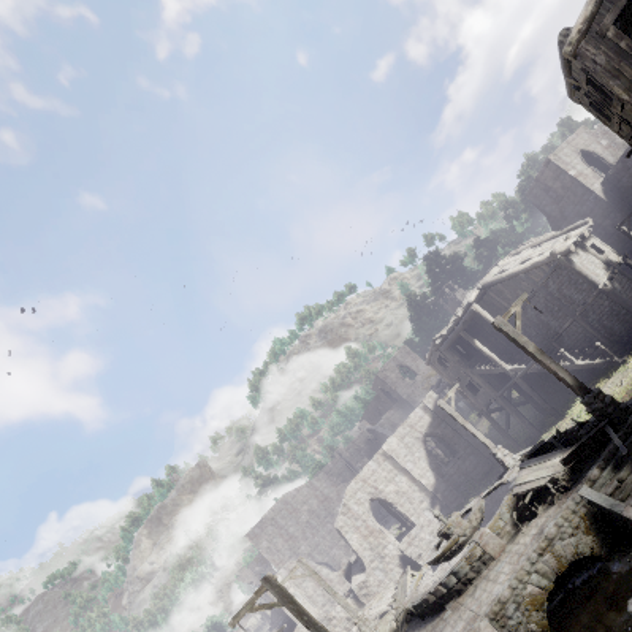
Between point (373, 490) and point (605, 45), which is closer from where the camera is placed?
point (605, 45)

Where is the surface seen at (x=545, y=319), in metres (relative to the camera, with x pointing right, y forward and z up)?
(14.84, 31.12, -0.29)

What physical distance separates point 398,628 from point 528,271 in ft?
72.4

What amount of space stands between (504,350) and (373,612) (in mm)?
19674

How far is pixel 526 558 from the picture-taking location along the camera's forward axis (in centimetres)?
1163

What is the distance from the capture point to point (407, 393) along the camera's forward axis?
64.9m

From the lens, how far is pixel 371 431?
65.2 m

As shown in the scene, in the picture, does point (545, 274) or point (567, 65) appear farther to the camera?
point (545, 274)

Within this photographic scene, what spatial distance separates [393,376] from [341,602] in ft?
152

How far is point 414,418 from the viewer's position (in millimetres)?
39329

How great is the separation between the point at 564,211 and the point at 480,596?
36934mm

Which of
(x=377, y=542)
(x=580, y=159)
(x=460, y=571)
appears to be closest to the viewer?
(x=460, y=571)

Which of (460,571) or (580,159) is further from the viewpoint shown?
(580,159)

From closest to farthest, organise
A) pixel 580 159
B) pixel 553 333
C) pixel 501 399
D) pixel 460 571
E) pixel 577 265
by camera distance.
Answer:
pixel 460 571, pixel 577 265, pixel 553 333, pixel 501 399, pixel 580 159

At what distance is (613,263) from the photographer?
30.2 metres

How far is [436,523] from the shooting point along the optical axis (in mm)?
35897

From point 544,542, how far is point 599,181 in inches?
1426

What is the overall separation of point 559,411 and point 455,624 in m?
23.0

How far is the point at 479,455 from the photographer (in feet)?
124

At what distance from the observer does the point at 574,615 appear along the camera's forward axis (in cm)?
1084

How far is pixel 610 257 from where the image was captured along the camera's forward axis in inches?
1205

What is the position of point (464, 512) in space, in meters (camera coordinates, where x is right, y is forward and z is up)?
(5.78, 18.09, -7.58)

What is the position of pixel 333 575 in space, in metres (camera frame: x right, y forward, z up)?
(1.74, 43.76, -23.92)
